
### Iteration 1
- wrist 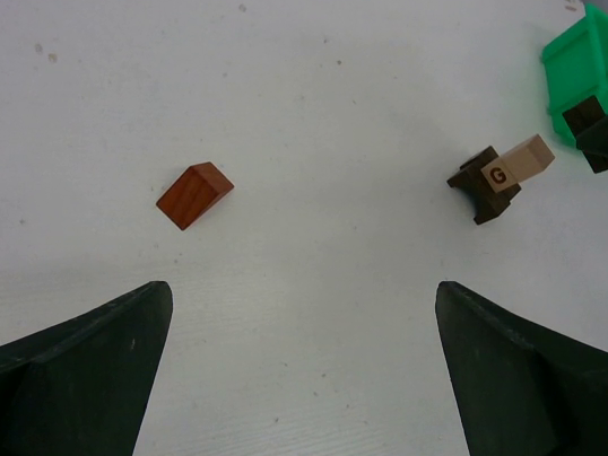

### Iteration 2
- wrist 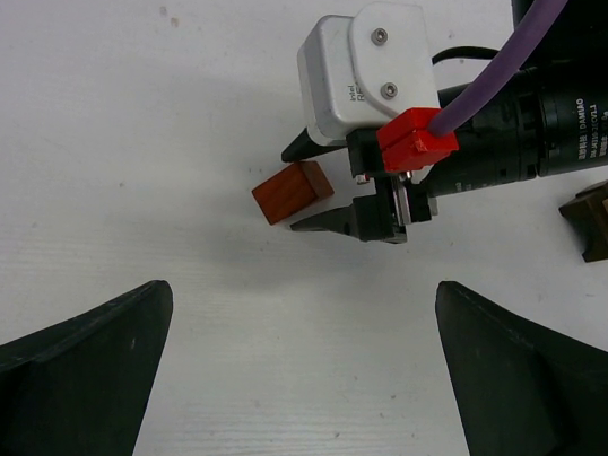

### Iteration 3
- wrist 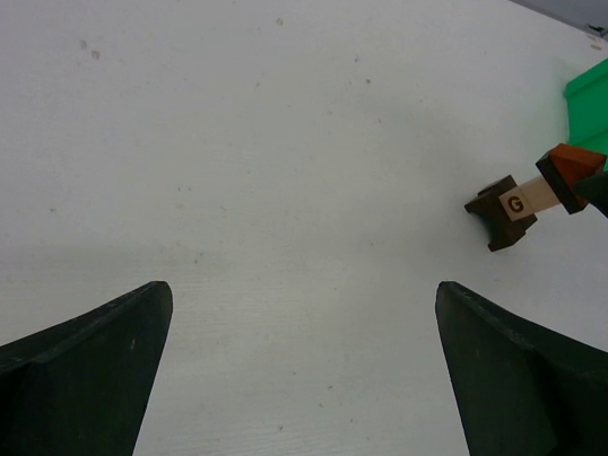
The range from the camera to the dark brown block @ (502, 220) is 18.1 inches.
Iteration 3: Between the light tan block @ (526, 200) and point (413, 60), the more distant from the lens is point (413, 60).
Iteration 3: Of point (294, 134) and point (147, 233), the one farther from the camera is point (294, 134).
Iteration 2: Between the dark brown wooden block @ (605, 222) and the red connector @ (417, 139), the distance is 13.4 inches.
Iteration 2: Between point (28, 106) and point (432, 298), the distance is 12.8 inches.
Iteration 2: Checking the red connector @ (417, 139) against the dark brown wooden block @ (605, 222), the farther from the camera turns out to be the dark brown wooden block.
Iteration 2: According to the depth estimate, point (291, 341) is 12.3 inches from the camera.
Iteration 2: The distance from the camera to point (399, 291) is 13.7 inches.
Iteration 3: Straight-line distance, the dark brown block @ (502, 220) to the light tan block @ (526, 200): 1.3 inches.
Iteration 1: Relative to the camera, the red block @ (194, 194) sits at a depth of 13.5 inches.
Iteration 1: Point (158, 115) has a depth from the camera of 14.9 inches.
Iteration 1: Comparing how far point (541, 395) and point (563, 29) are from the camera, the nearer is point (541, 395).
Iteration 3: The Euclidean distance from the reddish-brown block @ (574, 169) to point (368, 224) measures 7.7 inches.
